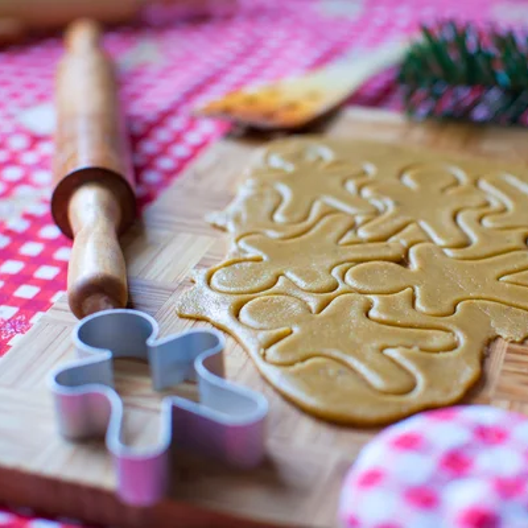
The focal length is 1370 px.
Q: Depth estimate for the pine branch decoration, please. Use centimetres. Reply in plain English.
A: The camera is 101.6 cm from the pine branch decoration.
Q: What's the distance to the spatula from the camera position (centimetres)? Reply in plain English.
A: Close to 105.3 cm.
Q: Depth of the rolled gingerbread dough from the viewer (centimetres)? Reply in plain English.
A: Close to 81.4 cm.
